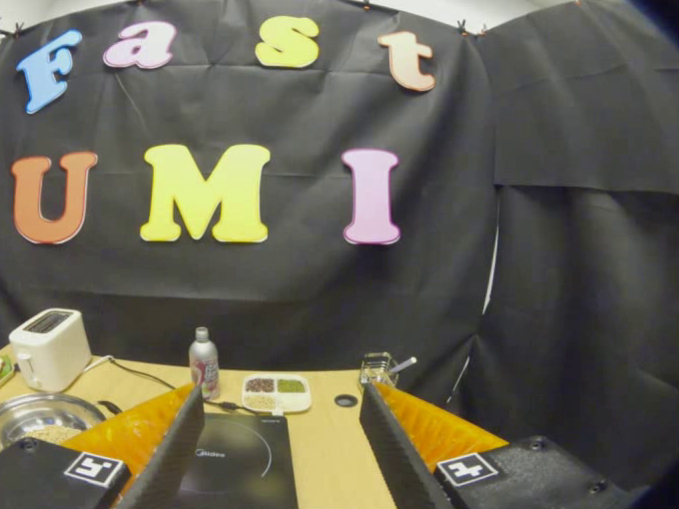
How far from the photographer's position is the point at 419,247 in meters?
0.929

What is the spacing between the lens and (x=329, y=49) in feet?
2.749

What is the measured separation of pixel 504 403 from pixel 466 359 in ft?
0.830

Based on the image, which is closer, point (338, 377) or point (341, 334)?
point (338, 377)

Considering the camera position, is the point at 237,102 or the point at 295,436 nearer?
the point at 295,436

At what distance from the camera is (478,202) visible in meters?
0.914

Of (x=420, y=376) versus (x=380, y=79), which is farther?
(x=420, y=376)

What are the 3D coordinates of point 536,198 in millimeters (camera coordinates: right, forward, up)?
(551, 752, 175)

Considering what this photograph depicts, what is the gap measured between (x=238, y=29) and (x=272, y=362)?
1216 mm

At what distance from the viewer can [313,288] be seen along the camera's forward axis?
2.936ft

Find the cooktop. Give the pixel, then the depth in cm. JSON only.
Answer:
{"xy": [237, 478], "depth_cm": 35.9}

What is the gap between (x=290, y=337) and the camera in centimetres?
90.6

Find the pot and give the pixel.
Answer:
[22,416]

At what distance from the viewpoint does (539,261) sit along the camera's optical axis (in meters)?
0.745

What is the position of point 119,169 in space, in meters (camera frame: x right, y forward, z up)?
(-0.608, 0.734, 0.288)

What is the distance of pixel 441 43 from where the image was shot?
0.862 metres

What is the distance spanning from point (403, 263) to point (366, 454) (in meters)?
0.592

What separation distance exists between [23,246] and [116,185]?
1.359 feet

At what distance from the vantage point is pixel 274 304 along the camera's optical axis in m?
0.880
